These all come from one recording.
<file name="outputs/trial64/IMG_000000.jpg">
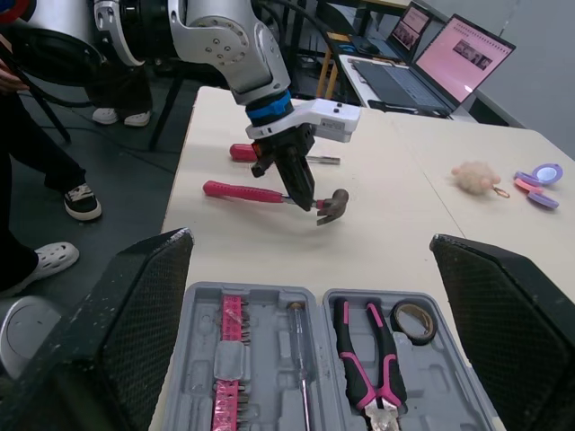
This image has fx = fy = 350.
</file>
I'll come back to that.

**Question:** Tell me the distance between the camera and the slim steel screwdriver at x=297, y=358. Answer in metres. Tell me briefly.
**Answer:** Depth: 0.298 m.

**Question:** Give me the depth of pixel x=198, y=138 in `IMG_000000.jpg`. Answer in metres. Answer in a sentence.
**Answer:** It's roughly 0.567 m from the lens.

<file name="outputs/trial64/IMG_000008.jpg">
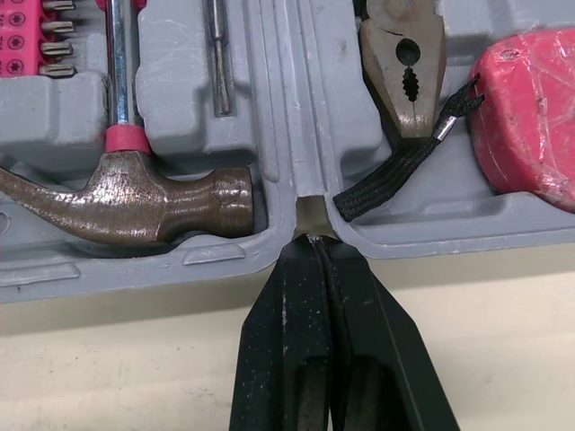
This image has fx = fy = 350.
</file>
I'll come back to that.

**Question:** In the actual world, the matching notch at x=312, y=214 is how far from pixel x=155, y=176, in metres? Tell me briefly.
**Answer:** About 0.048 m.

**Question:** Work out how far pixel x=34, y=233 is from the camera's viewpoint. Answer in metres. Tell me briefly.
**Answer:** Estimated at 0.113 m.

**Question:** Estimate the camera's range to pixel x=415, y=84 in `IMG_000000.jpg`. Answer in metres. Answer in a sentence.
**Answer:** I'd estimate 1.193 m.

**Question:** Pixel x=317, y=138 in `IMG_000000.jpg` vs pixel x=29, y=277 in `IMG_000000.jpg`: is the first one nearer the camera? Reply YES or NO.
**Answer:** YES

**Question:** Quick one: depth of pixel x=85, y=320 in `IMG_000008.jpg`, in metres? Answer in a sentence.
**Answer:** I'd say 0.114 m.

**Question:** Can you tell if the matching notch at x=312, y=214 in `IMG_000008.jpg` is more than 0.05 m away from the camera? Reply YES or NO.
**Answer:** YES

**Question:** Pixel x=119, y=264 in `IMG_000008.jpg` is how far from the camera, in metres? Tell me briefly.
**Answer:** 0.096 m from the camera.

